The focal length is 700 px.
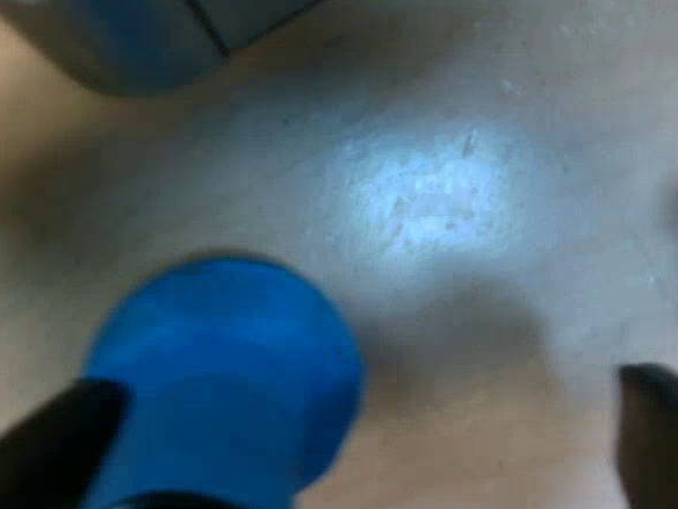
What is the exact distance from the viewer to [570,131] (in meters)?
0.135

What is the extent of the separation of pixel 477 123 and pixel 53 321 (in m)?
0.087

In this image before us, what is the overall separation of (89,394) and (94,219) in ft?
0.131

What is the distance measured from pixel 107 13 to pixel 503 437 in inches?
4.29

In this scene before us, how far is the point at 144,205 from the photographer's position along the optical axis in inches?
5.09

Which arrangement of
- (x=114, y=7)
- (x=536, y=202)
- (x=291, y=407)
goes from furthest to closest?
(x=536, y=202) > (x=291, y=407) > (x=114, y=7)

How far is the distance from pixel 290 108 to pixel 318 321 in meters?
0.039

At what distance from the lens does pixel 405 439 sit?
0.143m

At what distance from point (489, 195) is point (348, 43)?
0.128 feet

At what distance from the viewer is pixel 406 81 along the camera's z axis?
0.130 meters

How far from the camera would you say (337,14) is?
12.7cm

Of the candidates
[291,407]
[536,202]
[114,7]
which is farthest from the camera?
[536,202]

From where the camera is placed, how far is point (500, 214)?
0.137m

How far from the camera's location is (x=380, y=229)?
0.135m

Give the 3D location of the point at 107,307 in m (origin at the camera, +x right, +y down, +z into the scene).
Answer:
(-0.043, 0.010, 0.132)

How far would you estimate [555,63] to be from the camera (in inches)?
5.22

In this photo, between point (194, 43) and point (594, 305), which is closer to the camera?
point (194, 43)

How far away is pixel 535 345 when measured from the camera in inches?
5.61

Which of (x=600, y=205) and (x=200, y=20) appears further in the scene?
(x=600, y=205)

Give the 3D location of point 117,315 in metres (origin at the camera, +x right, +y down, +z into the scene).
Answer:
(-0.040, 0.011, 0.127)

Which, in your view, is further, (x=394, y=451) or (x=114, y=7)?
(x=394, y=451)

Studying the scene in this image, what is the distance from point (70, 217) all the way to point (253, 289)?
0.117 ft

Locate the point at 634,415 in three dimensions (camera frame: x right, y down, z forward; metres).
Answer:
(0.040, 0.022, 0.096)
